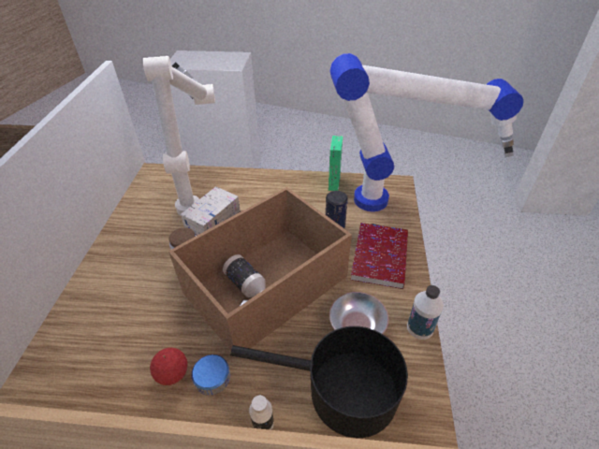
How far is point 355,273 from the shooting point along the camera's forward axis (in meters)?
1.141

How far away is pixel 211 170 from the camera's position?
1.537 meters

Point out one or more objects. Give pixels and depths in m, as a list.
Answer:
- can (211, 374): 0.923 m
- bottle (261, 413): 0.808 m
- bowl (358, 311): 1.074 m
- pot (349, 379): 0.942 m

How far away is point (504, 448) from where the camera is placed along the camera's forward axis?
5.569 feet

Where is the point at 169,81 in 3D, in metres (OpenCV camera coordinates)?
(-0.376, -0.414, 1.189)

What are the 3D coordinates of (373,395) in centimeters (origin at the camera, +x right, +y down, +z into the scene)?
(16.6, 38.1, 91.5)

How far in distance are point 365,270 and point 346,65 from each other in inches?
21.50

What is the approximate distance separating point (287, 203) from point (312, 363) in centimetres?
50.6

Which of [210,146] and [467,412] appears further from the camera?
[210,146]

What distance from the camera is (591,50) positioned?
2.053 m

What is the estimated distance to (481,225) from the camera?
8.685 feet

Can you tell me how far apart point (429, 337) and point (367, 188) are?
515 mm

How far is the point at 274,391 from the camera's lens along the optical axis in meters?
0.928

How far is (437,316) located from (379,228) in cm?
37.9

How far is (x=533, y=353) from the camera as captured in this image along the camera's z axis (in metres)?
2.003

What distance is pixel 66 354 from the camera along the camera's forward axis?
1.001m

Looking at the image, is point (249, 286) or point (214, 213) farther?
point (214, 213)

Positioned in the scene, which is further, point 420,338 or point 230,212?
point 230,212
